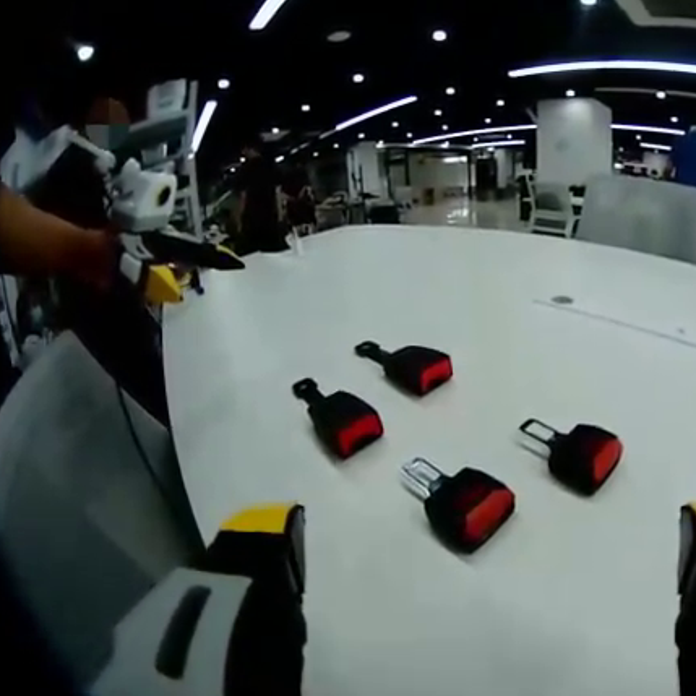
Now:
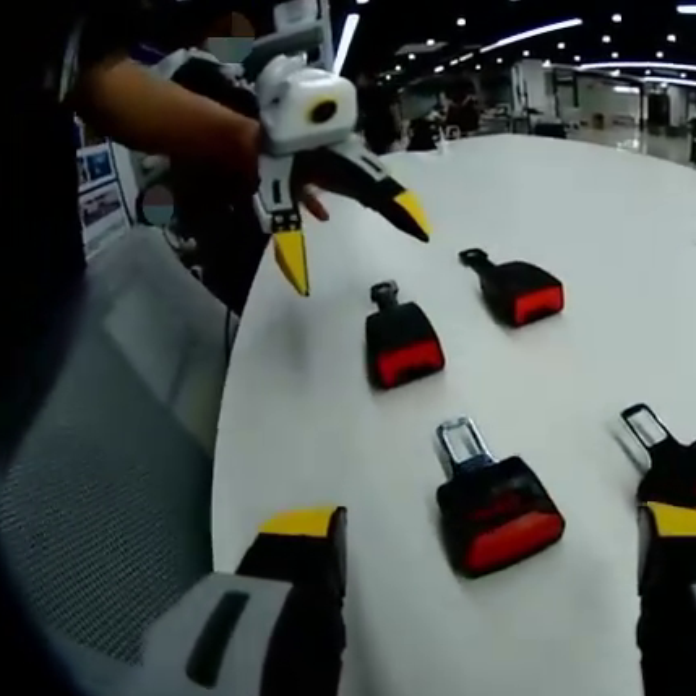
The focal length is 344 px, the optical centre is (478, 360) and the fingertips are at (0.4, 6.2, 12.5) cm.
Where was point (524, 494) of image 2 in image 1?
[484, 483]
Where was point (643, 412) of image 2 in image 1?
[534, 423]
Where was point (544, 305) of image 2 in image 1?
[441, 374]
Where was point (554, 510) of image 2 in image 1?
[505, 488]
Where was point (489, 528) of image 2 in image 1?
[471, 510]
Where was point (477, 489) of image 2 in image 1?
[452, 491]
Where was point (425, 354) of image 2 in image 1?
[370, 424]
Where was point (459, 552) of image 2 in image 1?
[455, 536]
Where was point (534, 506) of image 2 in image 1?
[493, 488]
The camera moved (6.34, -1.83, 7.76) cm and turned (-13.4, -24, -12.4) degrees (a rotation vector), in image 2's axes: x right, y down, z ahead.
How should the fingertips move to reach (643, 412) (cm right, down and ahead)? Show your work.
Same point in image 1: (534, 423)
Lens distortion: too large to triangulate
Depth by eye ≈ 18.1 cm
Right of the camera ≈ 9.5 cm
Down from the camera ≈ 3.0 cm
From the fingertips = (right, down, depth) - fingertips = (9.5, 3.0, 18.1) - (0.4, 6.2, 12.5) = (9.1, -3.2, 5.6) cm
Between the fingers? no
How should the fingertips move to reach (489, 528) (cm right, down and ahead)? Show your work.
Same point in image 1: (471, 510)
Lens distortion: large, but it mostly cancels out here
Corrected for the turn = (471, 510) rotated by (13.4, 24, 12.4) degrees = (593, 438)
Shift in x = 593 - 489 = 104 px
Pixels from centre = 593 - 478 = 115 px
Depth = (focal length * move right - pixels from centre * move ahead) / shift = (344 * 6.34 - 115 * 7.76) / 104 = (2180.96 - 892.4) / 104 = 1288.56 / 104 = 12.4 cm
Right of the camera ≈ 0.4 cm
Down from the camera ≈ 6.6 cm
From the fingertips = (right, down, depth) - fingertips = (0.4, 6.6, 12.4) - (0.4, 6.2, 12.5) = (0.0, 0.4, -0.1) cm
Between the fingers? yes
